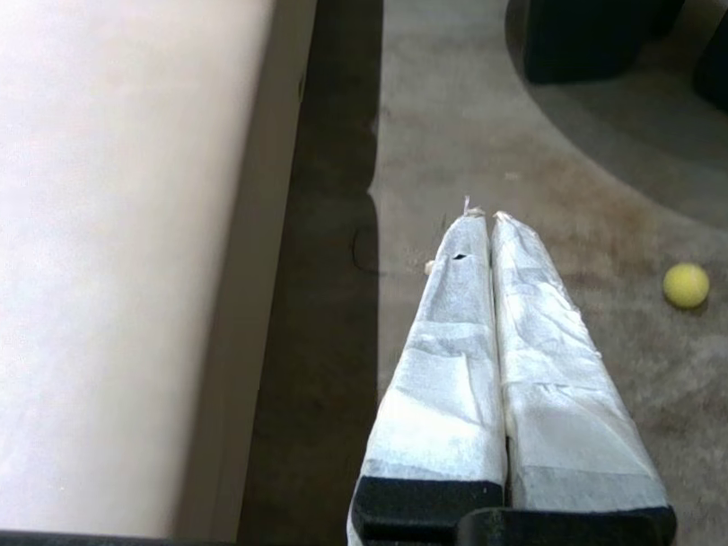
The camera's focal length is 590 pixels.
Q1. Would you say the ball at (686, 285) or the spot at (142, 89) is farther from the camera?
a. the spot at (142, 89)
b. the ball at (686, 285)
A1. b.

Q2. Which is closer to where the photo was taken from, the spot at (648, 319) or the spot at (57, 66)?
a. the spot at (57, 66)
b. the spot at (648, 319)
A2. a.

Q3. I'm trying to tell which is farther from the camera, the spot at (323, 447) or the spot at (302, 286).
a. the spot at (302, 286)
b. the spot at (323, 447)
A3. a.

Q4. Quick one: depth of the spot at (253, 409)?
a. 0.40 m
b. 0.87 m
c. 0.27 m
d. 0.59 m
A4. d.

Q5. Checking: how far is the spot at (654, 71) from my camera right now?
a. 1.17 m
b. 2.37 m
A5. a.

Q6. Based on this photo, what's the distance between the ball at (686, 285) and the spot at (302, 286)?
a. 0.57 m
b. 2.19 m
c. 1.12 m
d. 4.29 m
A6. a.

